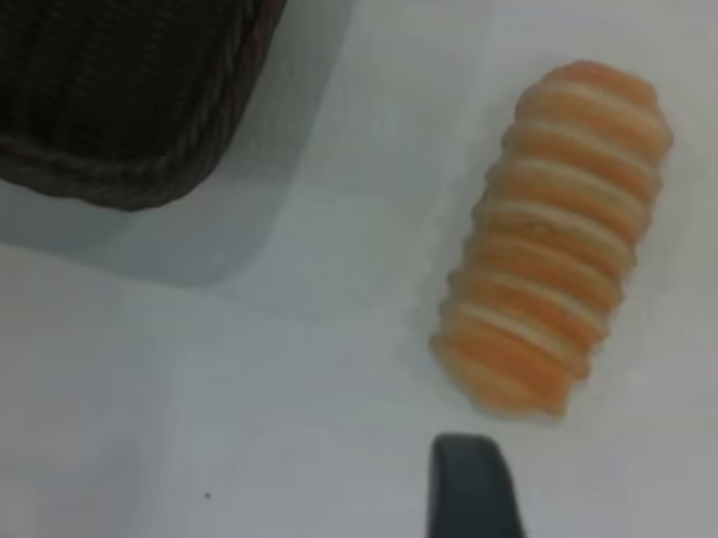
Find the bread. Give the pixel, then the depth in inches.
<554, 234>, 15.5 inches
